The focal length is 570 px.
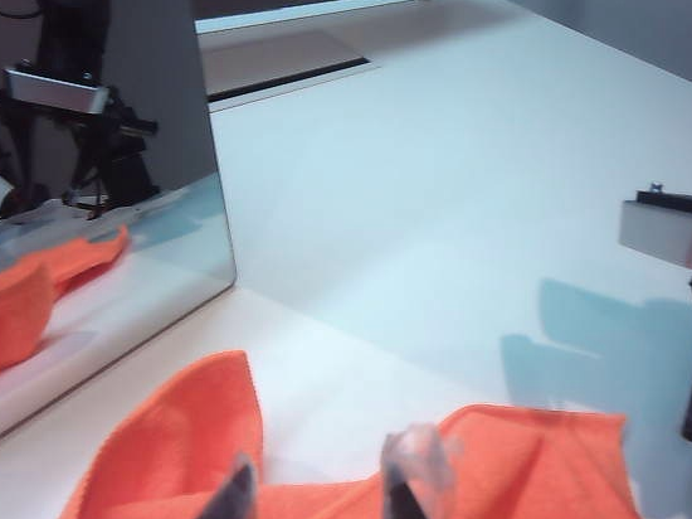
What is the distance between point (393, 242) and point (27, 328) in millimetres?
263

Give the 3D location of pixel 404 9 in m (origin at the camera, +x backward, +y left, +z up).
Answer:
(-0.915, -0.094, 0.400)

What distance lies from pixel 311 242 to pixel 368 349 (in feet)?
0.352

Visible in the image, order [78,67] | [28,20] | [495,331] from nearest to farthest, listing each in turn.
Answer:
[28,20] < [78,67] < [495,331]

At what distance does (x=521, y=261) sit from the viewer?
46.7 centimetres

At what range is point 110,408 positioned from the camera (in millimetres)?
303

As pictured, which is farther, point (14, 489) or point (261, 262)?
point (261, 262)

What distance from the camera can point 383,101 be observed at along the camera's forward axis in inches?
25.42

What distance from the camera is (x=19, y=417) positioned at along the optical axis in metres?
0.283

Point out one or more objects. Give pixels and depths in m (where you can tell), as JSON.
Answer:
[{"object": "cloth", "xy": [540, 488], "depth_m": 0.295}, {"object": "mirror", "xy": [88, 209]}]

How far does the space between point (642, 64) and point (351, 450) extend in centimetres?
93.2

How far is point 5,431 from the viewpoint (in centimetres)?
28.2

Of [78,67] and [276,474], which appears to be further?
[276,474]

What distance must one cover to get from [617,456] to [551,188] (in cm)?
30.8

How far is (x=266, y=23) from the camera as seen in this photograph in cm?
74.3

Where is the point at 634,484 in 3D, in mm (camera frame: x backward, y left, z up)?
(-323, -167, -130)

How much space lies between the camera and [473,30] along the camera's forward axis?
35.69 inches

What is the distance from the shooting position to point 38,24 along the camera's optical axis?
23.6cm
